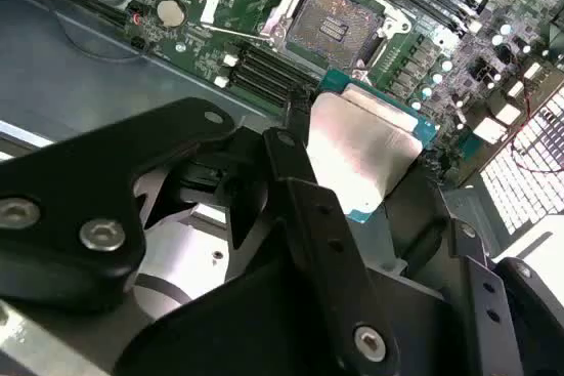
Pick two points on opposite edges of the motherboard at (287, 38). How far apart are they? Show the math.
Actual size ≈ 32.7 cm
Edge pixels: (130, 38), (548, 38)
Size in pixels = 548 - 130 = 418 px
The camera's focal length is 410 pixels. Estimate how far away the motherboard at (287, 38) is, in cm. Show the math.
Depth = focal length * actual size / size in pixels = 410 * 32.7 / 418 = 32.1 cm
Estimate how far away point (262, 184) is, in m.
0.102
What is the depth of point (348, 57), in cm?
32.4
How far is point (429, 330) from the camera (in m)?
0.080
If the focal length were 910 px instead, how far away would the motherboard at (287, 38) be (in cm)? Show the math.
Depth = focal length * actual size / size in pixels = 910 * 32.7 / 418 = 71.2 cm
